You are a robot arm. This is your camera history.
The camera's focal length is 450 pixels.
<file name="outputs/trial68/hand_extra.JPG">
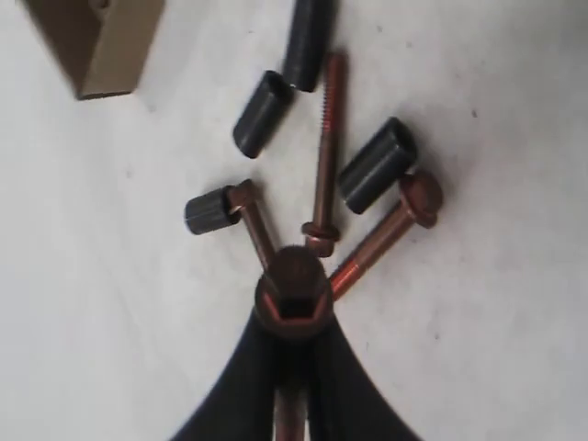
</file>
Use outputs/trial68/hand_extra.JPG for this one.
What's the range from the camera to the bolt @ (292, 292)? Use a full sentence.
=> Relative to the camera, the bolt @ (292, 292) sits at a depth of 0.101 m.
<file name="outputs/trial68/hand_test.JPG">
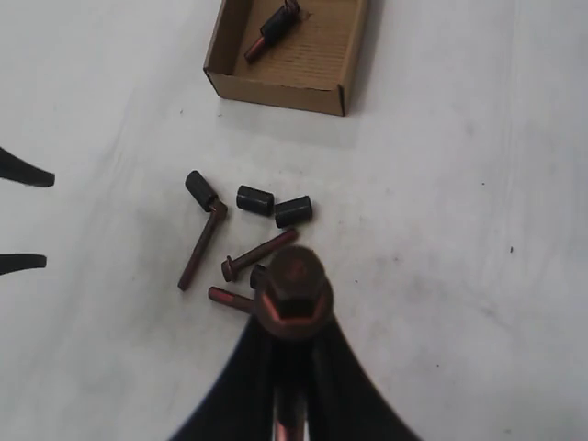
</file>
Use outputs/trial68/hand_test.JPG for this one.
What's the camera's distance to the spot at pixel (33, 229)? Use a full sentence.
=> The image puts the spot at pixel (33, 229) at a depth of 0.475 m.
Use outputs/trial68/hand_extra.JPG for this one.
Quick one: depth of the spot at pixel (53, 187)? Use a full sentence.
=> The distance from the camera to the spot at pixel (53, 187) is 0.365 m.
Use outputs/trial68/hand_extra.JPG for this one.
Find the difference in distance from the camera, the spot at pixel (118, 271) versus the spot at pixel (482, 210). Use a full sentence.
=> The offset in depth of the spot at pixel (118, 271) relative to the spot at pixel (482, 210) is 0.165 m.
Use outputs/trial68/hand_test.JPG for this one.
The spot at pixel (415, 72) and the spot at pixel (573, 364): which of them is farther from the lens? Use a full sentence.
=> Of the spot at pixel (415, 72) and the spot at pixel (573, 364), the more distant from the viewpoint is the spot at pixel (415, 72).
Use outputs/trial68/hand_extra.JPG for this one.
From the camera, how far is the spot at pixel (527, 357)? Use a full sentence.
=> The distance between the lens and the spot at pixel (527, 357) is 0.182 m.
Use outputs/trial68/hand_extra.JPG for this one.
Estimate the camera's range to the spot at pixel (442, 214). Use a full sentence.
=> The scene depth at the spot at pixel (442, 214) is 0.187 m.
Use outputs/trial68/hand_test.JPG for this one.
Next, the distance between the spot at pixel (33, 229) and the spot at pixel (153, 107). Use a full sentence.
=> Going straight from the spot at pixel (33, 229) to the spot at pixel (153, 107) covers 0.175 m.
